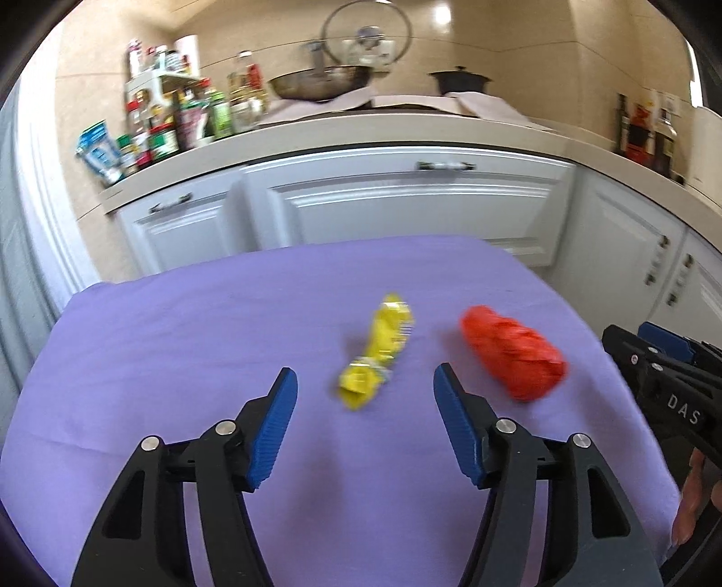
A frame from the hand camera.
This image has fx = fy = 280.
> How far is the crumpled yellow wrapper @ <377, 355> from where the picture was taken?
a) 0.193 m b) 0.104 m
a) 0.193 m
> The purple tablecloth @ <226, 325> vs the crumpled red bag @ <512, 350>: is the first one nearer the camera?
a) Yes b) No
b) No
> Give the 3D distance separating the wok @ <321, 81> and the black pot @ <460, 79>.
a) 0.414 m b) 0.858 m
a) 0.414 m
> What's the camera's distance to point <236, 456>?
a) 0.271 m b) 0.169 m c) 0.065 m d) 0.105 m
c) 0.065 m
